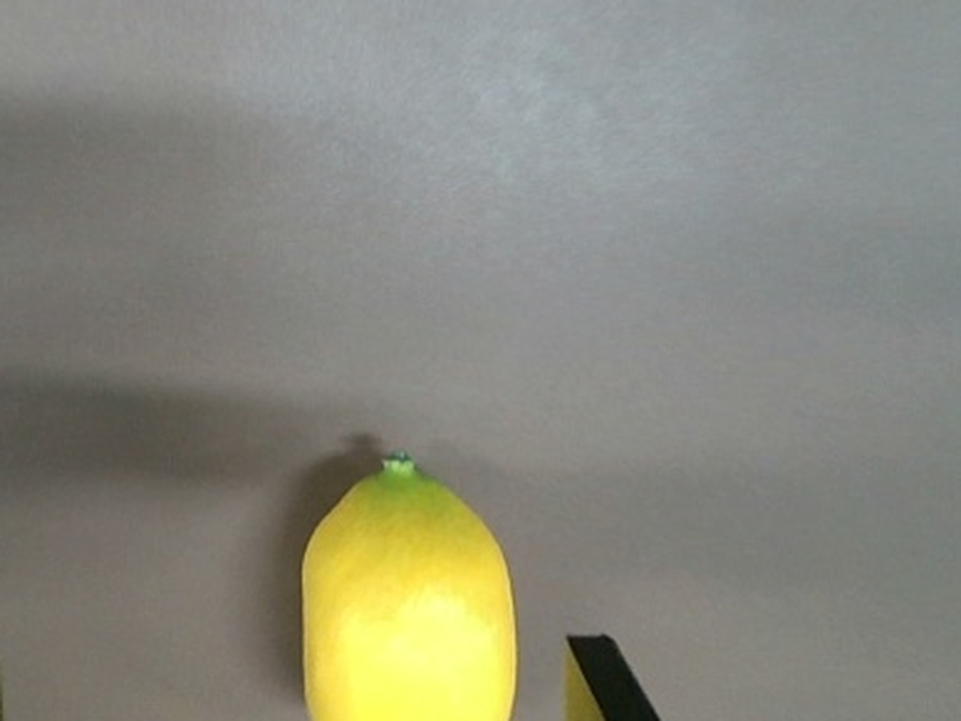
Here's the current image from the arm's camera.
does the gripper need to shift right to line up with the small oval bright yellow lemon yes
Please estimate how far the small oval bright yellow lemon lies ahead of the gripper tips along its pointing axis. approximately 6.8 cm
